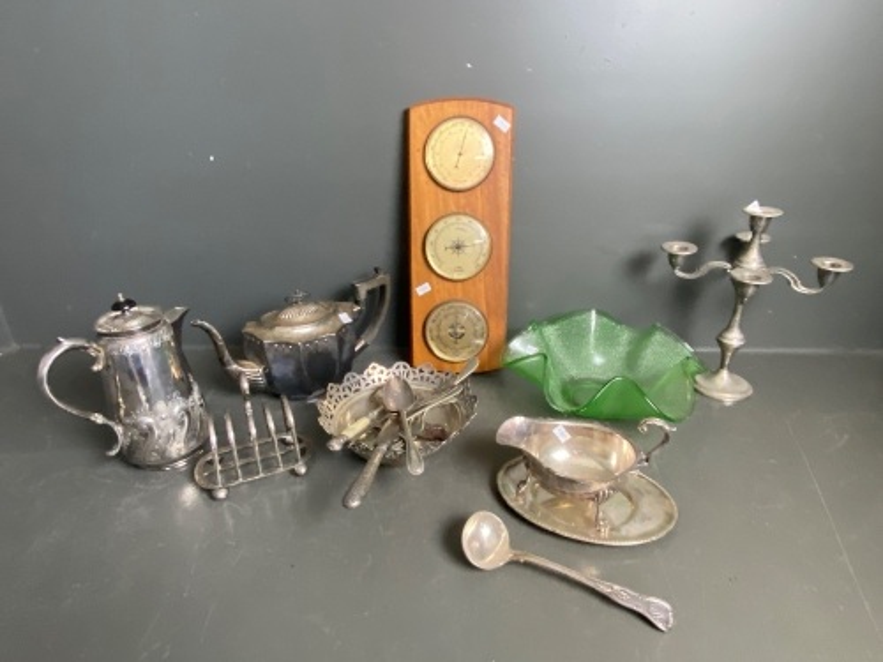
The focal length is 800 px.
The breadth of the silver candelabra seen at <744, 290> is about 23.0 centimetres.
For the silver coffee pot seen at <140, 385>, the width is 17.2 centimetres.
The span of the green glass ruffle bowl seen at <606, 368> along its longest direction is 23.1 centimetres.
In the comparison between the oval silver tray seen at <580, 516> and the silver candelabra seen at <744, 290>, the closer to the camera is the oval silver tray.
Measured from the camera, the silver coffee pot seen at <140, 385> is 80.5 centimetres away.
